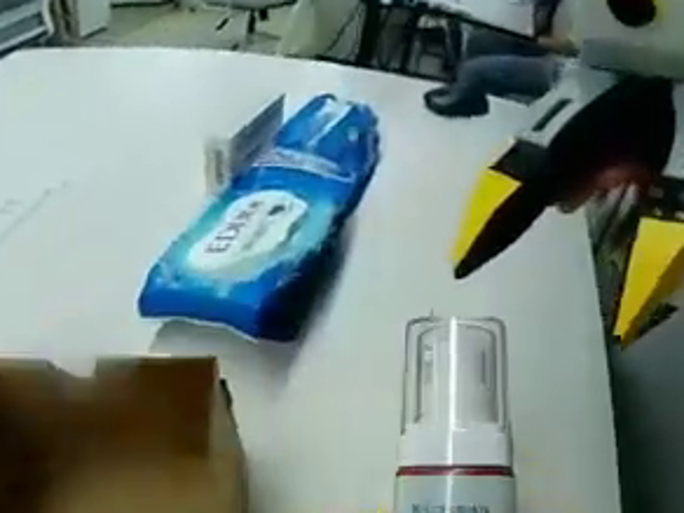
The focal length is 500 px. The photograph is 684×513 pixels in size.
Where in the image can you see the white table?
(12, 195)

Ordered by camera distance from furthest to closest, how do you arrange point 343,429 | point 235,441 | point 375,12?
point 375,12 → point 343,429 → point 235,441

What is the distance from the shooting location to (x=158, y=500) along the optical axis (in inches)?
9.66

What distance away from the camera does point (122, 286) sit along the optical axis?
374 millimetres

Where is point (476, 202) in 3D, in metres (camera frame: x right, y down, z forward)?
(0.056, -0.023, 0.203)

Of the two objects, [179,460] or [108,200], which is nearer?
[179,460]

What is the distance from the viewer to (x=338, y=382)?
317 mm

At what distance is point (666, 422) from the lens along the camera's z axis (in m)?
0.28

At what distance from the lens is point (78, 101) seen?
0.64 m

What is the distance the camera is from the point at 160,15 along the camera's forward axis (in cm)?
344.9

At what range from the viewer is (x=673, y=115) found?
18.1 cm

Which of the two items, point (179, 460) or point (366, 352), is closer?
point (179, 460)

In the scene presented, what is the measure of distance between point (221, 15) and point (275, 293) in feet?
11.67

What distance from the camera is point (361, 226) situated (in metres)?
0.44

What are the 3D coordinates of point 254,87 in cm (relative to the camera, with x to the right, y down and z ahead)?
(-13.3, -23.8, 67.2)

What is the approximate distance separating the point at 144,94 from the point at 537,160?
621 mm

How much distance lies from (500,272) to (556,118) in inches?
8.73

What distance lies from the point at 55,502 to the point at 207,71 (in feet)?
2.12

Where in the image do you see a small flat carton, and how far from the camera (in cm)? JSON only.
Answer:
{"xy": [242, 144], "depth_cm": 44.8}

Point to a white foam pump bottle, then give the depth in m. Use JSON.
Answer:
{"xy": [453, 455], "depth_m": 0.100}
